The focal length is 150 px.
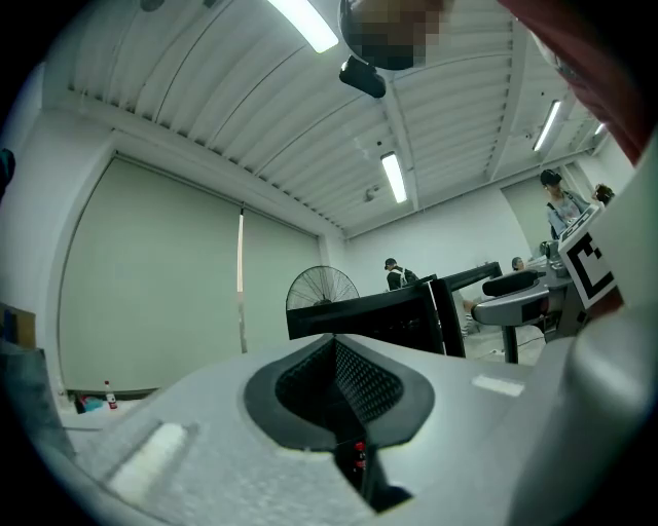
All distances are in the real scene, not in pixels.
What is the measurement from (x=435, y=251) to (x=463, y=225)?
86.6 cm

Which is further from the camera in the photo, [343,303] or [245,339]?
[245,339]

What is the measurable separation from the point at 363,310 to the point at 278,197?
237.3cm

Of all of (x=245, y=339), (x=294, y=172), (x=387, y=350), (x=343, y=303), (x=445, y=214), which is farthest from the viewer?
(x=445, y=214)

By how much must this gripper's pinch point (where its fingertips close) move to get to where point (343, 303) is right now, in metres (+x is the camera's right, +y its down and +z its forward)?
(0.019, 0.036, 0.200)

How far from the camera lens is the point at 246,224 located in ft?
6.34

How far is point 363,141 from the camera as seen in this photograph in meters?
1.70

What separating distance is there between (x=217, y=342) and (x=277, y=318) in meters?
0.82

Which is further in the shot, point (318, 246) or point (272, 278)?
point (318, 246)

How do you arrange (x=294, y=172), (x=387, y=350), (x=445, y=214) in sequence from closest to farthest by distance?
(x=387, y=350)
(x=294, y=172)
(x=445, y=214)

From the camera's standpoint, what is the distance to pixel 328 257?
3184 millimetres

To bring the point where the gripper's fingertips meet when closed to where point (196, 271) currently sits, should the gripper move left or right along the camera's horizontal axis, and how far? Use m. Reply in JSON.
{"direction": "left", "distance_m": 1.356}

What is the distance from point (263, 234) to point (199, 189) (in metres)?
1.04

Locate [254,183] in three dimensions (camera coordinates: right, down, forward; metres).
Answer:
(-1.046, -1.052, 1.876)

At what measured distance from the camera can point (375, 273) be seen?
3.54 metres

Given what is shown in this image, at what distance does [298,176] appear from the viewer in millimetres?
2106

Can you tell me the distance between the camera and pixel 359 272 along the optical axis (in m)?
3.76

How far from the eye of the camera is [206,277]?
1346 millimetres

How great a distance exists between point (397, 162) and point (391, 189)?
107.3 centimetres

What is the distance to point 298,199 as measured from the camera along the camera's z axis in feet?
8.61

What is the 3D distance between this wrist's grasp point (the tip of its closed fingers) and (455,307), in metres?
0.39

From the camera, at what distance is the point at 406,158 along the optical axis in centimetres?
183.7

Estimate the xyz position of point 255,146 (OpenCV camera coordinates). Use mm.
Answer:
(-893, -1350, 1491)

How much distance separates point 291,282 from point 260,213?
1162mm

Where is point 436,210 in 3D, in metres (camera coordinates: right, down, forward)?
(2.425, -1.149, 3.078)

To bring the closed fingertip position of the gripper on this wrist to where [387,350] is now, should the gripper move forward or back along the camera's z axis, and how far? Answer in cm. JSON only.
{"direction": "back", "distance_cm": 3.0}
